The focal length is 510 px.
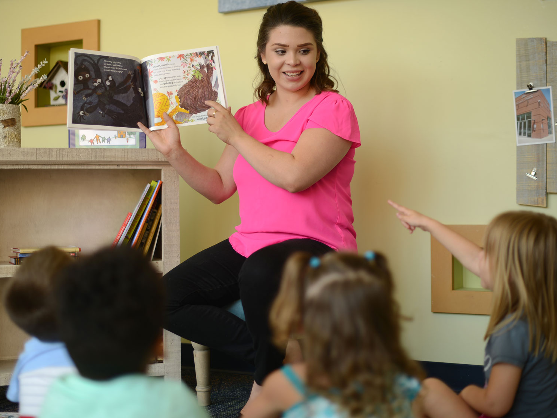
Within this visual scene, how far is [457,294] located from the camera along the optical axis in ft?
6.13

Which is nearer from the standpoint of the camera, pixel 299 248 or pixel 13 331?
pixel 299 248

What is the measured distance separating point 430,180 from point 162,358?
1.14m

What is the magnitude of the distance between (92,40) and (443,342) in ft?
6.45

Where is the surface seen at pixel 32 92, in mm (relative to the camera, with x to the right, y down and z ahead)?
(-1139, -538, 2371)

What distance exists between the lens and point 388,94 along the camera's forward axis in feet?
6.39

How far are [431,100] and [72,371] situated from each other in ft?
5.02

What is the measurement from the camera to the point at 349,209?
5.06ft

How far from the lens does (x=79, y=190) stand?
200 centimetres

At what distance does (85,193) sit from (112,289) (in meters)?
1.38

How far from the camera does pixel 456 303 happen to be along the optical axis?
1869 millimetres

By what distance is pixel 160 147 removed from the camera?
1.62 m

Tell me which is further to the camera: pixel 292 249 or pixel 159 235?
pixel 159 235

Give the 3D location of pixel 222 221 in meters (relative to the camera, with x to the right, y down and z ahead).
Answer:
(-0.24, 0.05, 2.18)

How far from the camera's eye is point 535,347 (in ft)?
3.21

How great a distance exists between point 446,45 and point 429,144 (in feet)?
1.20

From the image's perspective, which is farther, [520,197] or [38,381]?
[520,197]

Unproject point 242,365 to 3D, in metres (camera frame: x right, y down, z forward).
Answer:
(-0.15, 0.65, 2.12)

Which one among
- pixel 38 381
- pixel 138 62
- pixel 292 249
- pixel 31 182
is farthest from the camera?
pixel 31 182

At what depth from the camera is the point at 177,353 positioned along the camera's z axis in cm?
166

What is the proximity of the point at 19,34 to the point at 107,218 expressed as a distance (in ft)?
3.64

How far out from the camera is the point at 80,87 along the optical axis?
160 cm

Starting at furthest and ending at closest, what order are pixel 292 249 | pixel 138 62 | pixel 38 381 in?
1. pixel 138 62
2. pixel 292 249
3. pixel 38 381
